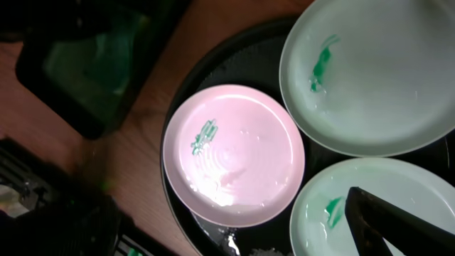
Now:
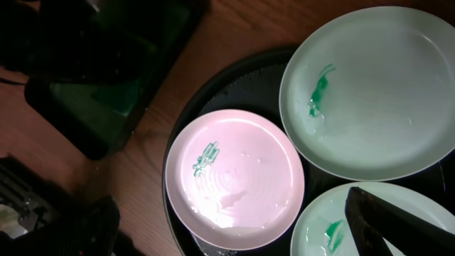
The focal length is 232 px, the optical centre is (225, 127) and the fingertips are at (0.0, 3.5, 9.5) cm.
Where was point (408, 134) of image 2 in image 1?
[412, 109]
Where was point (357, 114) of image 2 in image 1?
[361, 88]
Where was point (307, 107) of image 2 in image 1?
[308, 81]
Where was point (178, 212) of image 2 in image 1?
[178, 191]
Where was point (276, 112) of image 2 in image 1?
[276, 87]
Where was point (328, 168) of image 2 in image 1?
[329, 144]
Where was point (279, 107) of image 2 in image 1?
[279, 82]
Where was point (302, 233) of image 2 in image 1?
[302, 210]
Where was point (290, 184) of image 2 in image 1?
[290, 161]
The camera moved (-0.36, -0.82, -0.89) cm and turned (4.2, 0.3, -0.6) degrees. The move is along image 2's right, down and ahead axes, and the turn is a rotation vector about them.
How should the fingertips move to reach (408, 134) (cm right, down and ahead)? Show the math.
In image 1: (412, 109)
Lens distortion: small
Corrected for the turn = (412, 109) rotated by (-4.2, -0.3, 0.6) degrees = (410, 128)
Disparity in y = 128 - 134 = -6 px, too small to triangulate
Depth ≈ 25.7 cm
Right of the camera ≈ 20.6 cm
Down from the camera ≈ 0.9 cm
Offset = (right, down, depth) - fingertips = (20.6, 0.9, 25.7) - (0.0, 3.5, 9.5) = (20.6, -2.6, 16.2) cm
Between the fingers? no
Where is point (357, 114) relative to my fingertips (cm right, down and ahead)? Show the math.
In image 1: (361, 88)
Lens distortion: small
Corrected for the turn = (361, 88) rotated by (-4.2, -0.3, 0.6) degrees = (358, 107)
Disparity in y = 107 - 114 = -7 px, too small to triangulate
Depth ≈ 27.4 cm
Right of the camera ≈ 15.8 cm
Down from the camera ≈ -1.5 cm
Offset = (right, down, depth) - fingertips = (15.8, -1.5, 27.4) - (0.0, 3.5, 9.5) = (15.8, -5.0, 17.9) cm
Between the fingers? no
